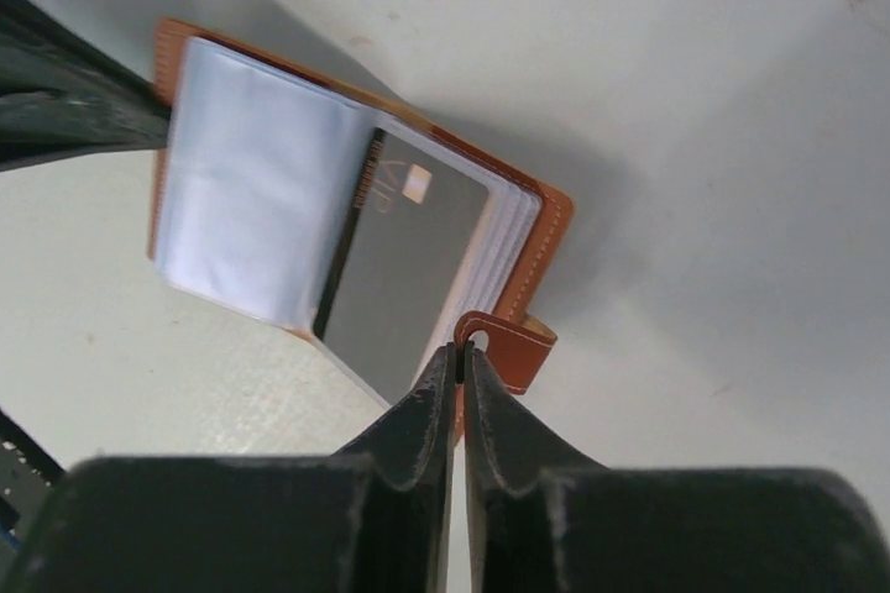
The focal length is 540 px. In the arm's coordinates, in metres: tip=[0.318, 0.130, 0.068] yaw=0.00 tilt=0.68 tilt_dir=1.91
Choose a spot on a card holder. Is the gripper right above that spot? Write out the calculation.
Card holder: pixel (523, 339)
Spot straight below the gripper: (497, 304)
Offset right in the picture ≈ 0.016 m
Offset up in the picture ≈ 0.002 m
Picture right, in the arm's axes = (cos(yaw), sin(yaw)) = (cos(0.00), sin(0.00)) = (1.000, 0.000)
Picture up, in the arm's axes = (-sin(yaw), cos(yaw)) = (0.000, 1.000)
Move = offset right × picture right + offset up × picture up = 0.016 × (1.000, 0.000) + 0.002 × (0.000, 1.000) = (0.016, 0.002) m
Goal = tip + move = (0.318, 0.130) + (0.016, 0.002) = (0.334, 0.132) m
Distance to move = √(0.016² + 0.002²) = 0.016 m
Lined up (within 0.02 m)? 0.016 < 0.02, so yes
